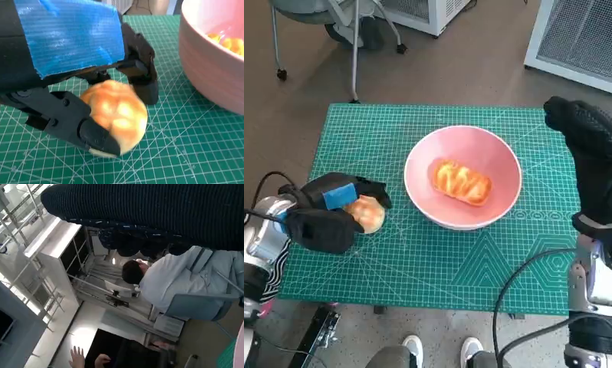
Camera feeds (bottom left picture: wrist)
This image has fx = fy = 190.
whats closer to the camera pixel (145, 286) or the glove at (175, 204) the glove at (175, 204)
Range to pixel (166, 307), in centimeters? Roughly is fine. approximately 121 centimeters
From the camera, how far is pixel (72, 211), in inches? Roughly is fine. approximately 3 inches
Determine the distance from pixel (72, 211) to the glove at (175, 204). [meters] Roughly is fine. approximately 0.05 meters
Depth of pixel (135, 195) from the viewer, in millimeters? approximately 75 millimeters
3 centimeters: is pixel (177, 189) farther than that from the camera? yes
